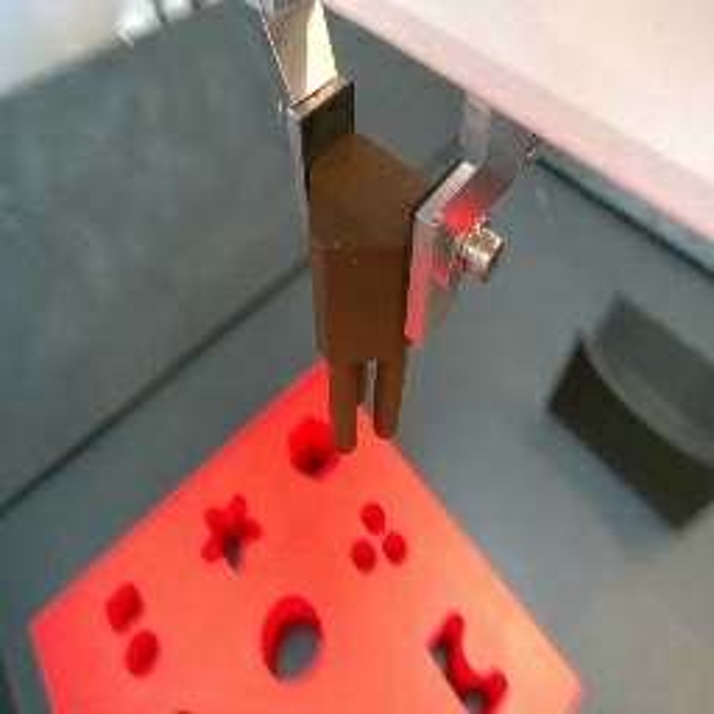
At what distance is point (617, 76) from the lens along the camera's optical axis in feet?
0.199

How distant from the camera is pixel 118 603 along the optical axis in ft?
0.884

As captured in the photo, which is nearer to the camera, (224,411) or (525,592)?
(525,592)

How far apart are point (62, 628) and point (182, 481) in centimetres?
11.3

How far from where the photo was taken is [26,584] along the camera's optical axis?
12.50 inches

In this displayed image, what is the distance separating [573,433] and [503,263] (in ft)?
0.526

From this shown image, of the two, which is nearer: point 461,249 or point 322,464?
point 461,249

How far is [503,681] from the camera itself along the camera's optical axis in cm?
24.5

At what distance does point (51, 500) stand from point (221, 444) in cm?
13.7

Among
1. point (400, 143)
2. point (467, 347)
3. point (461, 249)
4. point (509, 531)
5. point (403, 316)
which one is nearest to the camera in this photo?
point (461, 249)

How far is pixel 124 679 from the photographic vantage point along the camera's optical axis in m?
0.244

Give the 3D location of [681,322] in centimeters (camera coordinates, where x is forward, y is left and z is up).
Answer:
(42.6, -32.9, 2.6)

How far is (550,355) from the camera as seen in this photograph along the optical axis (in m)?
0.408

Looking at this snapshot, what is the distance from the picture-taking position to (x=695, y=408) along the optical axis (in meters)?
0.363

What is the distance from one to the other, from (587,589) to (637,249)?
308mm

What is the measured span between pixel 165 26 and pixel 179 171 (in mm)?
96

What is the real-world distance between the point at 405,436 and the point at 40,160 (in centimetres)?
34.1

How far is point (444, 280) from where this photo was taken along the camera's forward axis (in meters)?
0.118

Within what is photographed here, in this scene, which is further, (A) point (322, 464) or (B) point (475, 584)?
(A) point (322, 464)

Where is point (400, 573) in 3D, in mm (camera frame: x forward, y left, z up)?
(269, -32, -101)

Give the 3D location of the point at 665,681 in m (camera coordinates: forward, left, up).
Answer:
(0.283, -0.207, -0.160)

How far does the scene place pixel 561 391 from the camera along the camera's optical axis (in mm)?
359

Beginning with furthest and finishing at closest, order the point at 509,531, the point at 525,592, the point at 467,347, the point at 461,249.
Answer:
1. the point at 467,347
2. the point at 509,531
3. the point at 525,592
4. the point at 461,249
